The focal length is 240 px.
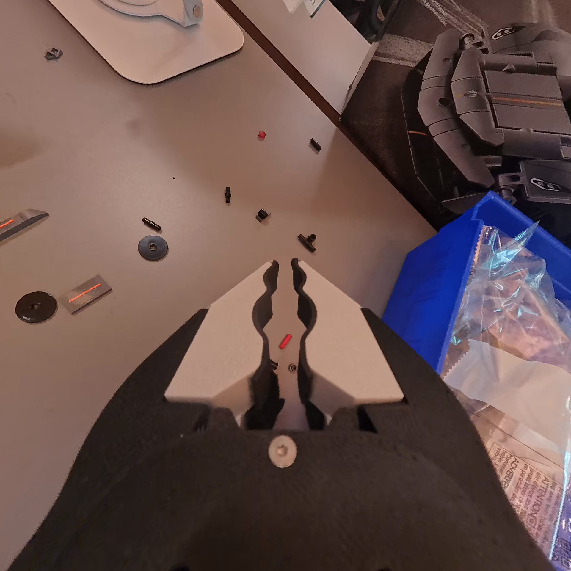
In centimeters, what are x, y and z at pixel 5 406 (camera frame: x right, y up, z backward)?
(-19.3, -8.4, -16.5)

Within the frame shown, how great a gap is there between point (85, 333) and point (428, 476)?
0.763 ft

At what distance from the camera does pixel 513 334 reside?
0.154m

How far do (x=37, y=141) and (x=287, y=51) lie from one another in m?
0.312

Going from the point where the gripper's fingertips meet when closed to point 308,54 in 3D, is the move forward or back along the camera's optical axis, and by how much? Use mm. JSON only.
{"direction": "forward", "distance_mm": 181}

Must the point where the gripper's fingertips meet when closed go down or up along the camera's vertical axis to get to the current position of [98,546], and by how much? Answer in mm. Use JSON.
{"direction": "down", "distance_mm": 56}

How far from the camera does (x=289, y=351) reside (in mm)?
227

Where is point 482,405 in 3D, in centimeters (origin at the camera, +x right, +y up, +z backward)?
(11.7, -7.1, -14.2)

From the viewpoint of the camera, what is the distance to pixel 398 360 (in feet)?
0.243

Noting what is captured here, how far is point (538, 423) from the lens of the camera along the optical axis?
134 millimetres

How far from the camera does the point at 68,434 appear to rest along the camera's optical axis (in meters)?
0.170

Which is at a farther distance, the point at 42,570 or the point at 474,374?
the point at 474,374

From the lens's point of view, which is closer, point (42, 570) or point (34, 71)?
point (42, 570)

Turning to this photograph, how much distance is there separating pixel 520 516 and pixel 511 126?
0.282 m

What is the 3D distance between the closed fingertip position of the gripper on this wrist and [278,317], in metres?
0.093

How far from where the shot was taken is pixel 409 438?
0.055 m

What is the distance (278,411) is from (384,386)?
0.558 ft

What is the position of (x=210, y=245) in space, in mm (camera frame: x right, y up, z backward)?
(-73, 39, -232)

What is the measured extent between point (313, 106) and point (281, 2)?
0.182 meters

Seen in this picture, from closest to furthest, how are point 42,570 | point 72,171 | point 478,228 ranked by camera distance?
1. point 42,570
2. point 478,228
3. point 72,171

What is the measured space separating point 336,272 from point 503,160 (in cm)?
18.6

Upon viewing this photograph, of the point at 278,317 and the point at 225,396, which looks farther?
the point at 278,317

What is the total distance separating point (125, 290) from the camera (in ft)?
0.665

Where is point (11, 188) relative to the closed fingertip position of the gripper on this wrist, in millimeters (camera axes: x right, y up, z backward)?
(-227, 66, -46)

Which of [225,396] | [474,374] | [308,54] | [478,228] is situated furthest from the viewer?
[308,54]

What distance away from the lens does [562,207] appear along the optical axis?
21.8 cm

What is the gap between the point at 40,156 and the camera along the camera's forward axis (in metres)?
0.210
